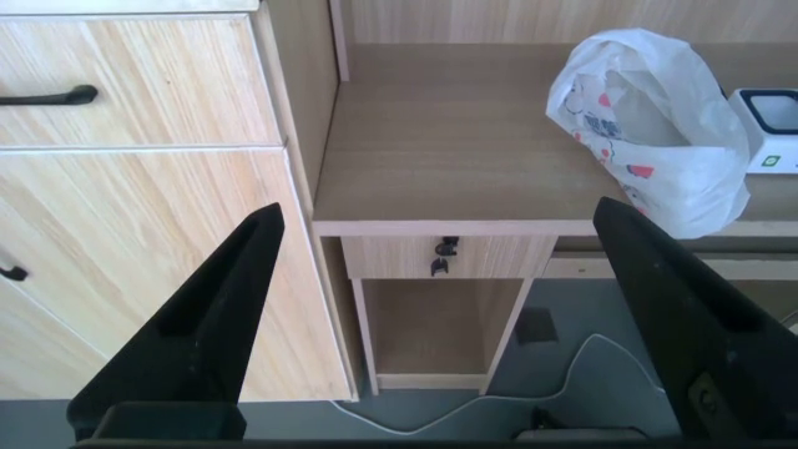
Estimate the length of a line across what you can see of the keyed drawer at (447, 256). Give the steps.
Physical size ≈ 29.1 cm
Endpoints: (346, 258), (548, 256)
Size in pixels = √((548 - 346)² + (258 - 256)²) = 202 px
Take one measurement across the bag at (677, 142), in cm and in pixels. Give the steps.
Physical size ≈ 31.8 cm
Endpoints: (582, 42), (742, 210)
Size in pixels = √((742 - 582)² + (210 - 42)²) = 232 px
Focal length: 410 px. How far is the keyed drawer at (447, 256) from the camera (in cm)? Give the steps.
Distance = focal length · physical size / size in pixels = 410 · 29.1 / 202 = 59.1 cm
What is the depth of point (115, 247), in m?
0.53
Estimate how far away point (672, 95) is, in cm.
60.9
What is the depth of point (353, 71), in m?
0.72
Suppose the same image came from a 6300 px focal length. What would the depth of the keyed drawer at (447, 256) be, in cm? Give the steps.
Distance = focal length · physical size / size in pixels = 6300 · 29.1 / 202 = 907.6 cm
